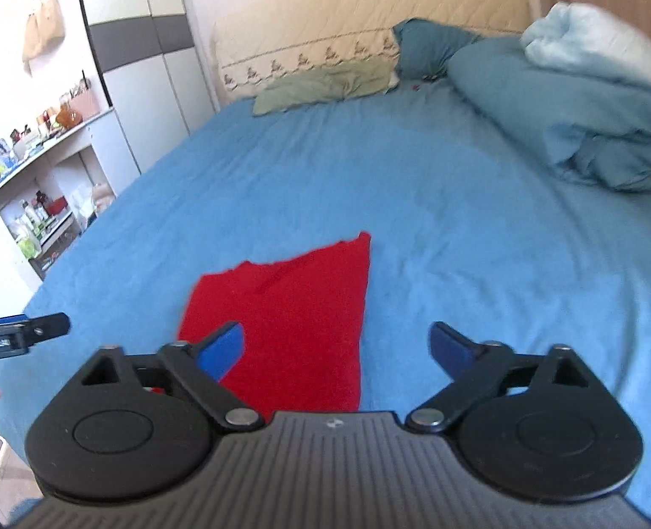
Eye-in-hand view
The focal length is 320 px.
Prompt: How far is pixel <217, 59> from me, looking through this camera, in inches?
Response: 59.0 inches.

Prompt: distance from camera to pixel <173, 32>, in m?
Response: 1.299 meters.

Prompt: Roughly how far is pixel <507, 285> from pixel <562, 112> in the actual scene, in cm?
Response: 41.8 centimeters.

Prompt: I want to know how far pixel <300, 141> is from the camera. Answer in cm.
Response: 91.3 centimeters.

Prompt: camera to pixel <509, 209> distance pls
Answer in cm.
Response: 46.9 centimeters.

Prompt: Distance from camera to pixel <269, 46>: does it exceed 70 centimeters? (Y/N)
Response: Y.

